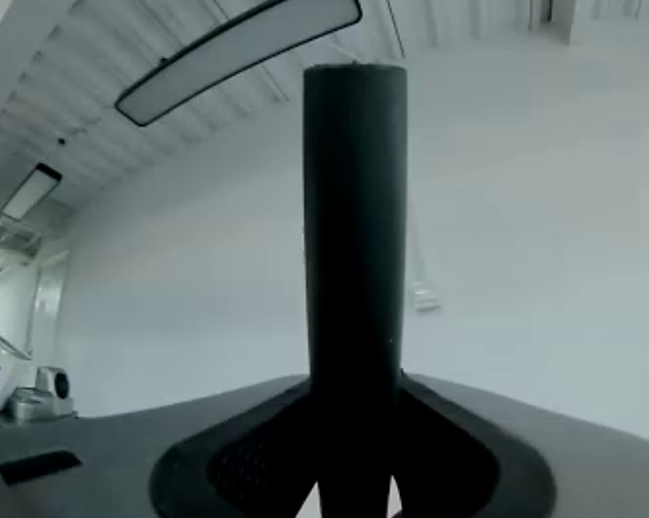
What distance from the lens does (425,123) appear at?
112.4 cm

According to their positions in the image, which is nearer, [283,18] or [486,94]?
[283,18]

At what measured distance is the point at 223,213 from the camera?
4.805ft

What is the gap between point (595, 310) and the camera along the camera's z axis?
690mm

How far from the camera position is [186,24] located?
105.8cm

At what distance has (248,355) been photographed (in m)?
1.168

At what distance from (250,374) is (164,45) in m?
1.561

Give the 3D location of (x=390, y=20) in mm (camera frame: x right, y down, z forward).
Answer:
(291, -1127, 1098)

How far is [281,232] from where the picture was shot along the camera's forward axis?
4.170ft

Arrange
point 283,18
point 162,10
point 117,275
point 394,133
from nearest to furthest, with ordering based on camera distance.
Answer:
1. point 394,133
2. point 283,18
3. point 162,10
4. point 117,275

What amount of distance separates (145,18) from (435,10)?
1.370 m

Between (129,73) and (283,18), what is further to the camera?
(129,73)

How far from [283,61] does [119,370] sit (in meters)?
1.886

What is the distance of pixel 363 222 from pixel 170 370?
1.545 m

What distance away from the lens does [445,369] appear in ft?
2.816

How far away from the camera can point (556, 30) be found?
37.44 inches

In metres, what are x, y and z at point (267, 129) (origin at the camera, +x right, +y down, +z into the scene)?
(-0.326, -0.711, 1.529)
